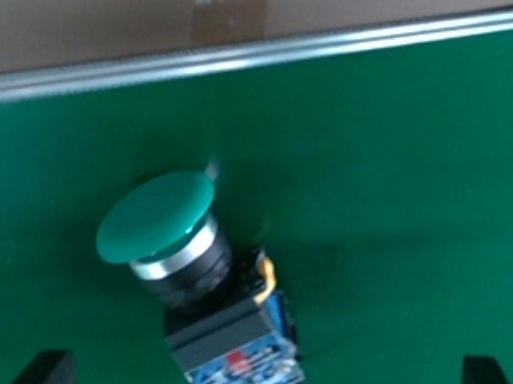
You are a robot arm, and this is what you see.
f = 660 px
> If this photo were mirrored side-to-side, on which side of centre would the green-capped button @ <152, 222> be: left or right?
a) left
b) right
b
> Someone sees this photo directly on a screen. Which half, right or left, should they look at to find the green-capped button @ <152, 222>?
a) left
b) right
a
